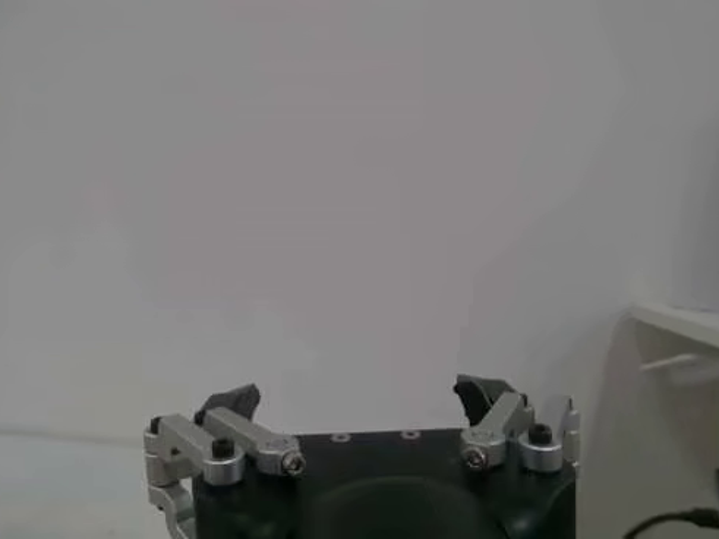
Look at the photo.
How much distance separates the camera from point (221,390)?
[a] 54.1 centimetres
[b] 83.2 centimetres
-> a
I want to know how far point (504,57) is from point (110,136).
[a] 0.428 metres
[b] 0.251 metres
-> a
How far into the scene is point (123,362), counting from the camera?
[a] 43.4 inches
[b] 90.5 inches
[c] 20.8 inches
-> c
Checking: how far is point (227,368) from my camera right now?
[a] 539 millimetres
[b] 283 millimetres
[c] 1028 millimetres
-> a
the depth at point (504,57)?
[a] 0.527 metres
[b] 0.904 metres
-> a
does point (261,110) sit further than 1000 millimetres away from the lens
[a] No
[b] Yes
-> a
